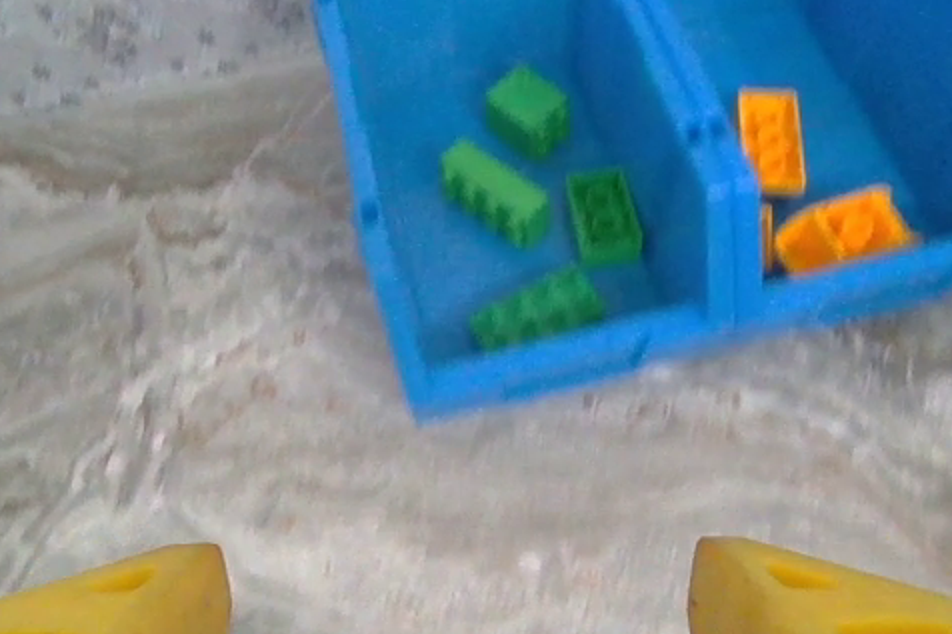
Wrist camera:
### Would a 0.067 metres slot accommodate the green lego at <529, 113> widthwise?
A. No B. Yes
B. Yes

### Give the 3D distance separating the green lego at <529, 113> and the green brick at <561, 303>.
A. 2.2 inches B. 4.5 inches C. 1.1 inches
B. 4.5 inches

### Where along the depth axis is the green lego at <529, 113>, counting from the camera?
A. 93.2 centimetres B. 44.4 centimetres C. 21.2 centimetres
B. 44.4 centimetres

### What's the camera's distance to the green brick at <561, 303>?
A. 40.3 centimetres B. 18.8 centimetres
A. 40.3 centimetres

